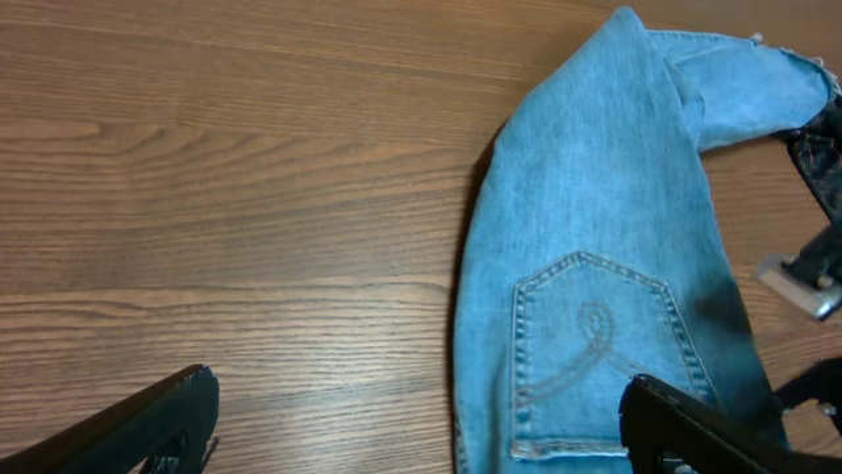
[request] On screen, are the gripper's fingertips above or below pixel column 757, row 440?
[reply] above
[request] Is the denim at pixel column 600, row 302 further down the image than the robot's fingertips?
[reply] no
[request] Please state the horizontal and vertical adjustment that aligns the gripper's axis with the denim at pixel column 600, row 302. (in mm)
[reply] 127 millimeters to the right, 102 millimeters down
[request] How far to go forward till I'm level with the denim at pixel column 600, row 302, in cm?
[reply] 18.2 centimeters
